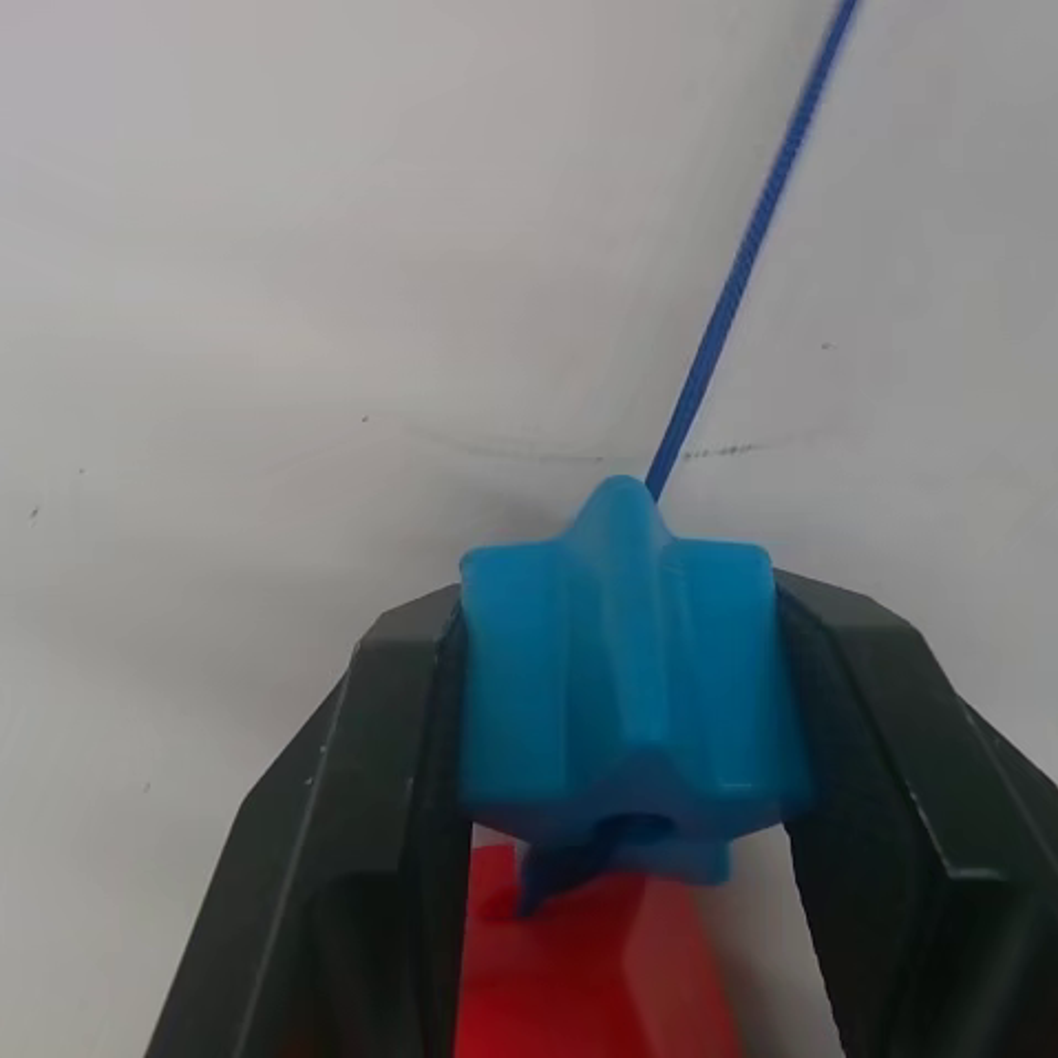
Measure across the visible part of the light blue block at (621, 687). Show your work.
Physical size ≈ 3.8 cm
Endpoints: (596, 491), (645, 870)
Size in the image = √((645 − 596)² + (870 − 491)²) = 382 px
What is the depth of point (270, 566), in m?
0.130
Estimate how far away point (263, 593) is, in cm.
13.0
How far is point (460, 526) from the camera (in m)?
0.124
